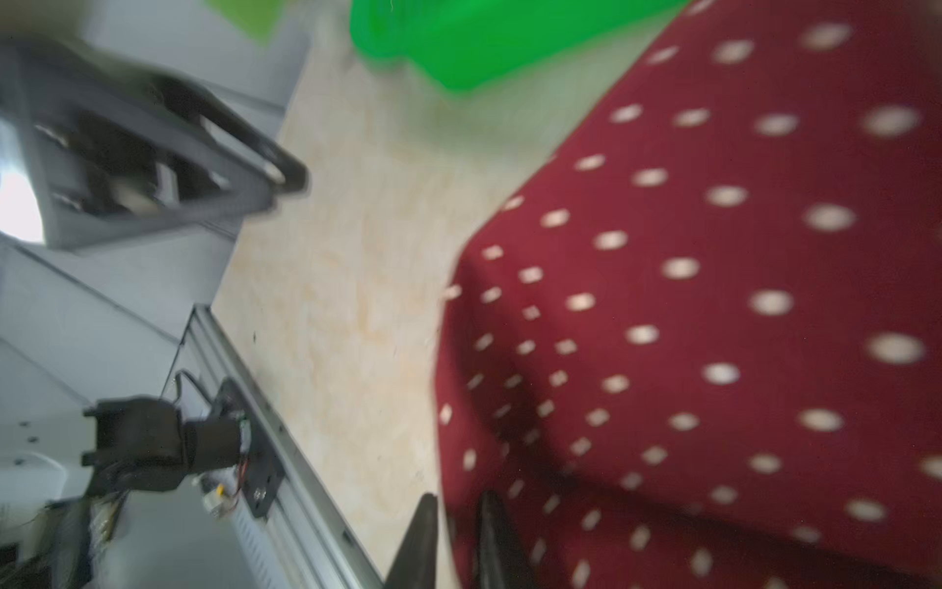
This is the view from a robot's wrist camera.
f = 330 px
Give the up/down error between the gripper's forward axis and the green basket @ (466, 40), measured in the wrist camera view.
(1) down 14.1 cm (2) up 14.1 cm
(2) up 14.1 cm
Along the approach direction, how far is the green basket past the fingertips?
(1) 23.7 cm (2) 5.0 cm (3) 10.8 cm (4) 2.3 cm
(1) 23.7 cm
